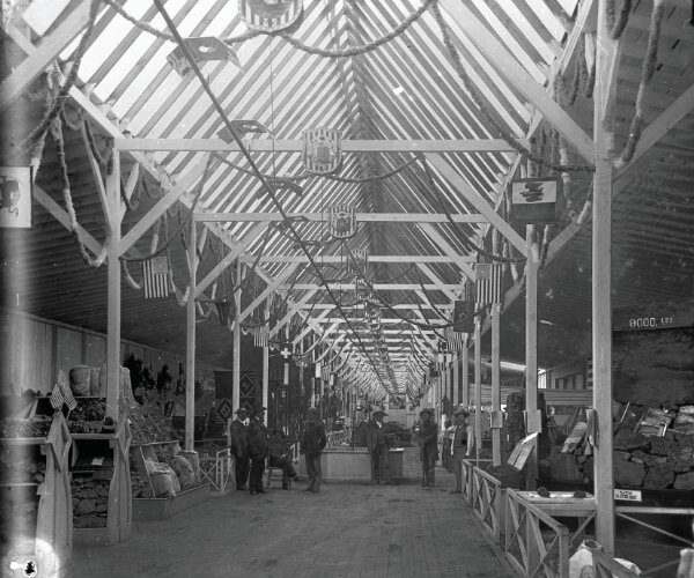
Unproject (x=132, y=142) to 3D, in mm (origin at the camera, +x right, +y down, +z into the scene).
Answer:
(-2892, -1972, 12820)

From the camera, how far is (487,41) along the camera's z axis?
344 inches

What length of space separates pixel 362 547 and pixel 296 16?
20.9ft

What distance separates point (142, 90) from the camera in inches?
514

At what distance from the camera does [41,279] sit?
17.9 m

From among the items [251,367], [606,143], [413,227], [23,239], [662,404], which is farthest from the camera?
[251,367]

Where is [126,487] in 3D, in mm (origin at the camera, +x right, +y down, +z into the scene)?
(-2601, 2341, 11227)

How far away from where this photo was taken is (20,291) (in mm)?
18297

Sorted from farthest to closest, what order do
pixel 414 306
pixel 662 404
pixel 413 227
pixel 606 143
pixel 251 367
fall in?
1. pixel 251 367
2. pixel 414 306
3. pixel 413 227
4. pixel 662 404
5. pixel 606 143

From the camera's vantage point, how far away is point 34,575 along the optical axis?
8.21 m

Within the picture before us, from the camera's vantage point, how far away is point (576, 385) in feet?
107

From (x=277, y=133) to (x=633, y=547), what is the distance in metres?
9.65

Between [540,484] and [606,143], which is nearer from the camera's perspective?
[606,143]

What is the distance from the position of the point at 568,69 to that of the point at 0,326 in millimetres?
12672

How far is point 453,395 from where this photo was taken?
3409 centimetres

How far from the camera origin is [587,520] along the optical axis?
317 inches

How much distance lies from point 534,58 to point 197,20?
4.19m

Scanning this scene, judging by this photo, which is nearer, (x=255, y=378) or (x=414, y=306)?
(x=255, y=378)

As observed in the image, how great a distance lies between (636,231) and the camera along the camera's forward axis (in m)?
14.6

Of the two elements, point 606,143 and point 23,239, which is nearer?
point 606,143

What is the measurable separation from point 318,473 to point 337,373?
29930mm

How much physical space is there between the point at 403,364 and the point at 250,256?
133 ft

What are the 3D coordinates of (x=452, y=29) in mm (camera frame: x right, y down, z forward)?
(1387, -3404, 12469)
